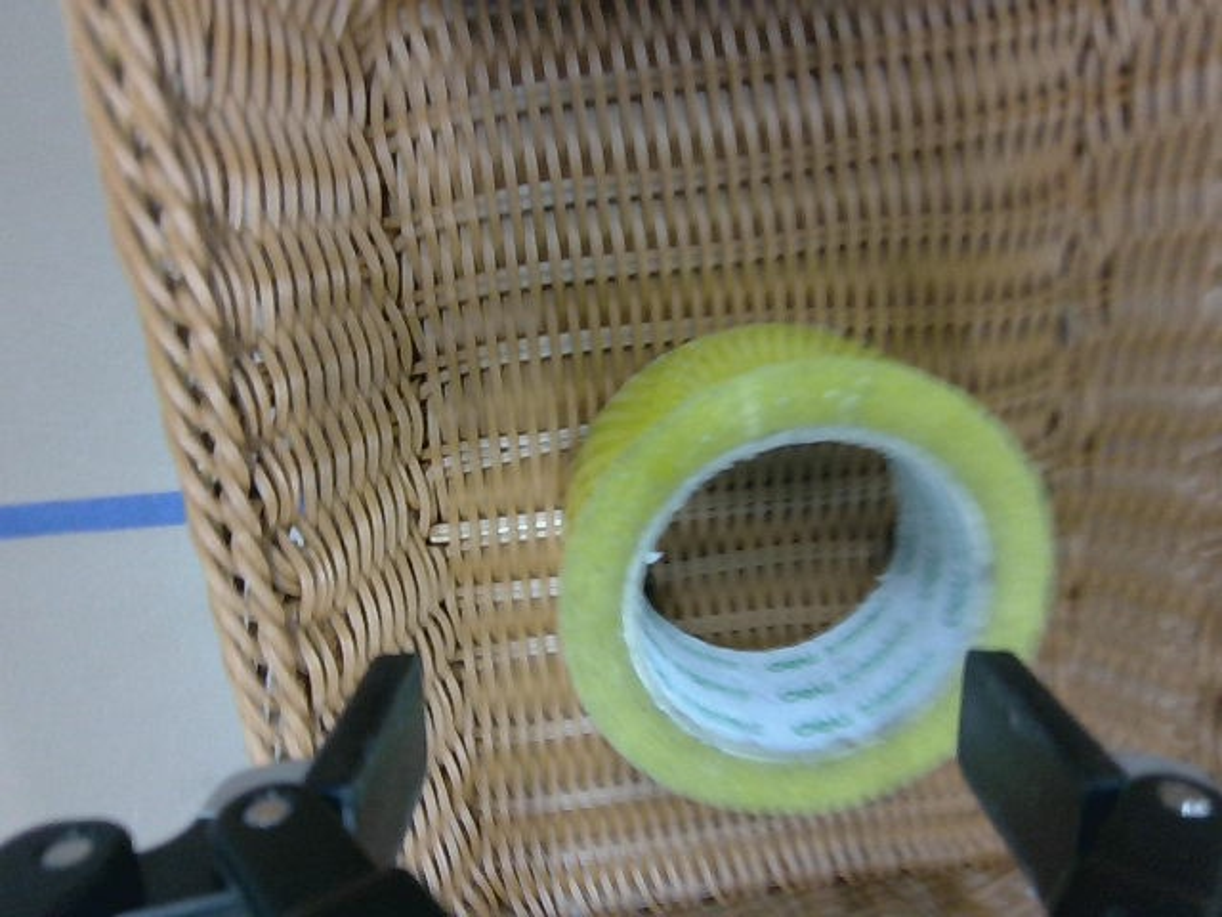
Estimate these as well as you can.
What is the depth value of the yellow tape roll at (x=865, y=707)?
Approx. 0.220 m
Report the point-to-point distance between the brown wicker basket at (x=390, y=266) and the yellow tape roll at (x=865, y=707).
Approx. 0.161 m
